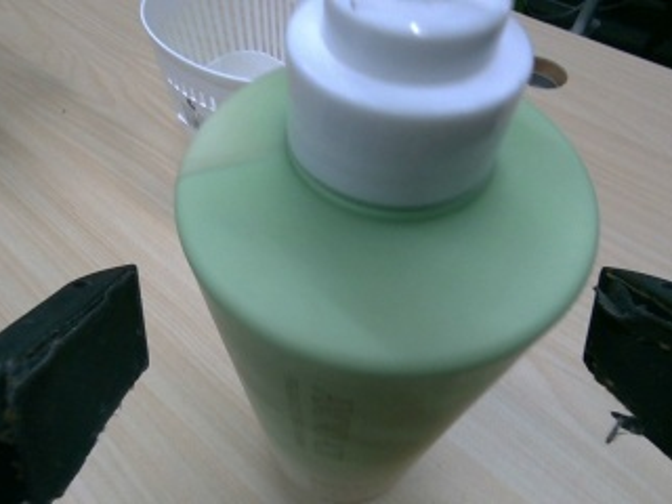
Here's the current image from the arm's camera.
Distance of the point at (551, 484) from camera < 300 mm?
yep
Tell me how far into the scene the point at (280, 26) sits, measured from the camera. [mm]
I'd say 335 mm.
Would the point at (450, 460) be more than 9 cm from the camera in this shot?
yep
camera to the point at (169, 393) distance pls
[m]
It's about 0.240 m away.
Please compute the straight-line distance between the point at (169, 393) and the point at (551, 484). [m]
roughly 0.198 m
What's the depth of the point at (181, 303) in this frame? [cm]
Its depth is about 27.1 cm.
